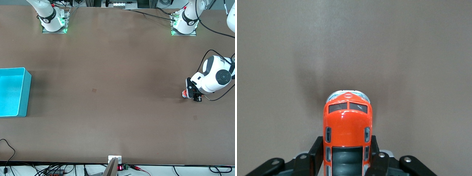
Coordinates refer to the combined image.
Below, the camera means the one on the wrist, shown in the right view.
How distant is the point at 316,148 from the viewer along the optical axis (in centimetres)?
13.1

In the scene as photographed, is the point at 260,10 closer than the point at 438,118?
Yes

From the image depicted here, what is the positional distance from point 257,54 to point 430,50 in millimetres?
200

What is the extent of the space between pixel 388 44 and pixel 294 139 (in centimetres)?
16.1

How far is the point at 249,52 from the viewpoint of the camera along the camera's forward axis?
15.6 centimetres

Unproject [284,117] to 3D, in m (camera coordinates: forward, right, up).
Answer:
(0.168, -0.085, -0.033)

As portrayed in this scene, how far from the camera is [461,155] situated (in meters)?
0.191

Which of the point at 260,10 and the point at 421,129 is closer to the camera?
the point at 260,10

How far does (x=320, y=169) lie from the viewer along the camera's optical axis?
177mm

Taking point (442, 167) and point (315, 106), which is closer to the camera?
point (315, 106)

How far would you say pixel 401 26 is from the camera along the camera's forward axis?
0.539ft

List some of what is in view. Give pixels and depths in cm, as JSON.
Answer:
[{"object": "bus", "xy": [347, 122], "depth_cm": 12.3}]

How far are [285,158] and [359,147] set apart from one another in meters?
0.108

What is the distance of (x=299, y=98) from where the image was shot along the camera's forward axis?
0.545ft

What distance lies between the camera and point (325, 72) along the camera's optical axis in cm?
16.5

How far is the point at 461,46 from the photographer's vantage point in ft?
0.566

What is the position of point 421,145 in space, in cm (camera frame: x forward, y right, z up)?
(18.5, 8.7, -7.3)

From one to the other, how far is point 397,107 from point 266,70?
16.0 centimetres
